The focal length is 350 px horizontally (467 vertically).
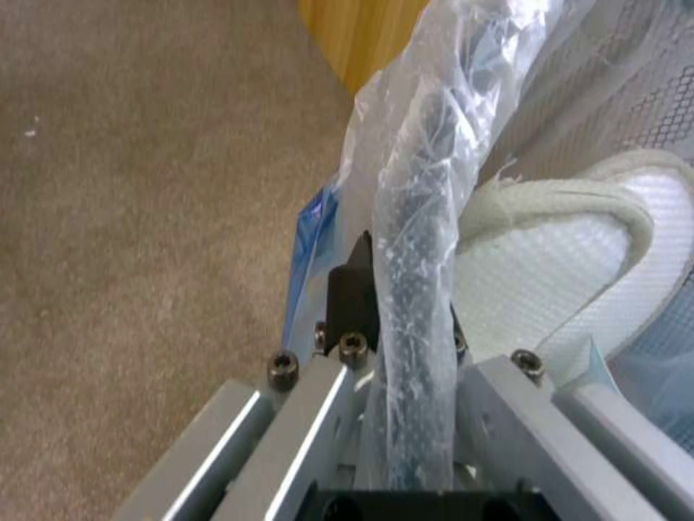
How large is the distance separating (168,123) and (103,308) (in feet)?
0.828

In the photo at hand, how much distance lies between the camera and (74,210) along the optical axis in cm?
45.8

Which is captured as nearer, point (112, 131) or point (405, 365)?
point (405, 365)

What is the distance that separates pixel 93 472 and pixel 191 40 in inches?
22.27

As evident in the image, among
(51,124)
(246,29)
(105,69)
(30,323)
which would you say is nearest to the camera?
(30,323)

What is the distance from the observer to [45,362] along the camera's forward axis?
0.377 meters

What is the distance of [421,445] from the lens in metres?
0.093

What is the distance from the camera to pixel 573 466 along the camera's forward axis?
6.5cm

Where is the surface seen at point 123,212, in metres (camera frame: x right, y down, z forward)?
(-0.300, -0.051, 0.476)

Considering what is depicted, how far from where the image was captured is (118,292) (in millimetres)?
427

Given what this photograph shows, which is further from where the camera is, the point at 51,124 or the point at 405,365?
the point at 51,124

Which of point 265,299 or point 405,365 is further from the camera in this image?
point 265,299

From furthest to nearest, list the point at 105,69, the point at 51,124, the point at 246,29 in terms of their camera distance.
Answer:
the point at 246,29, the point at 105,69, the point at 51,124

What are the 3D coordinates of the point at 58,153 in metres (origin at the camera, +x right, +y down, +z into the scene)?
(-0.400, -0.114, 0.488)

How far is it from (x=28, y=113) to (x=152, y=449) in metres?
0.423

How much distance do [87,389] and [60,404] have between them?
2.4 centimetres

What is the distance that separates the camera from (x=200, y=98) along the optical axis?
599mm

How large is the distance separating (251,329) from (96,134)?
0.332m

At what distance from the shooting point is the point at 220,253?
0.483m

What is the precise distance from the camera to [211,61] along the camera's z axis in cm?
64.4

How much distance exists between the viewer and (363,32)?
2.009 ft

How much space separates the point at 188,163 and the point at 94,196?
5.01 inches

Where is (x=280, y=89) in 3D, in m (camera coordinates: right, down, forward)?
(-0.118, -0.241, 0.652)
